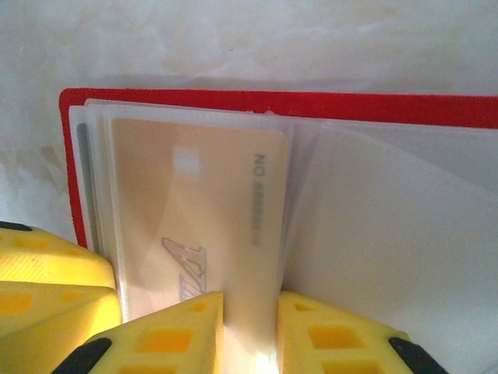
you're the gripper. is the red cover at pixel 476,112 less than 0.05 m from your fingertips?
No.
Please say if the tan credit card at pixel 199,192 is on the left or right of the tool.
Left, no doubt.
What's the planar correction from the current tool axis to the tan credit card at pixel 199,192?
Move the gripper 14 mm left and 35 mm up.
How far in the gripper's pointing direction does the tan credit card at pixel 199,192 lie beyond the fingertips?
Something like 7 mm.
